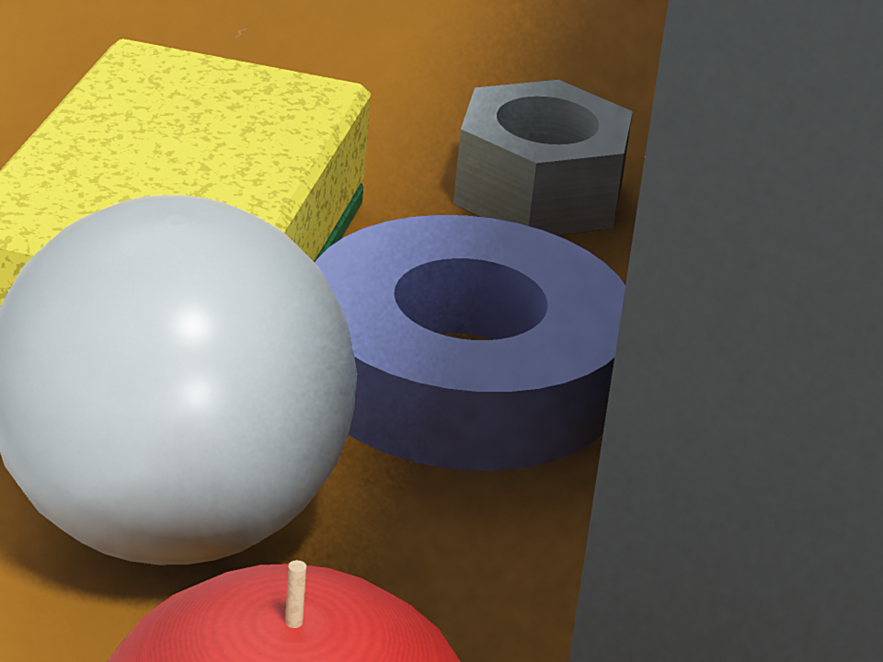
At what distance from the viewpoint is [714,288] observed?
281 millimetres

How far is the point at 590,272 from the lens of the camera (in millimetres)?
488

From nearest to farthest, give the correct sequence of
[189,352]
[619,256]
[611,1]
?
[189,352] < [619,256] < [611,1]

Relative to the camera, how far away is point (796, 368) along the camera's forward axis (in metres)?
0.285

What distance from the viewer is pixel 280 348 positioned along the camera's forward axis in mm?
390

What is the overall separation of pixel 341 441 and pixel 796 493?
0.132 meters

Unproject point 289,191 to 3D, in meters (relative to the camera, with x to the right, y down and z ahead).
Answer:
(-0.032, -0.029, 0.481)

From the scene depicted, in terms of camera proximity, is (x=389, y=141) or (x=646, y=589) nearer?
(x=646, y=589)

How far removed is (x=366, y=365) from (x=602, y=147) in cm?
10.9

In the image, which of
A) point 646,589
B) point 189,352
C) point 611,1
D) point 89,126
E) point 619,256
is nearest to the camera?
point 646,589

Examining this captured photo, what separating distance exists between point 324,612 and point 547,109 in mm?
250

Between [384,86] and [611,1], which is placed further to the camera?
[611,1]

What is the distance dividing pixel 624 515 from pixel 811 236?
0.161ft

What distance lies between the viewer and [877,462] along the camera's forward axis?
289mm

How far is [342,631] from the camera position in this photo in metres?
0.325

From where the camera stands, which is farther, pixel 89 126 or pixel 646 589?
pixel 89 126

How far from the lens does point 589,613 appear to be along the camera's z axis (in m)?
0.312

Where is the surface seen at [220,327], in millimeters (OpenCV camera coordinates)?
(-37, -1, 385)

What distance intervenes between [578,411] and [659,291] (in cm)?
17.7

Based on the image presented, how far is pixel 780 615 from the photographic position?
30.5 centimetres

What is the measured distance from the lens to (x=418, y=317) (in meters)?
0.492

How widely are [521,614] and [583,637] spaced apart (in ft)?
0.350

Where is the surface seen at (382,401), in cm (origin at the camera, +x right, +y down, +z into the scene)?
(-1.2, 1.4, 45.3)
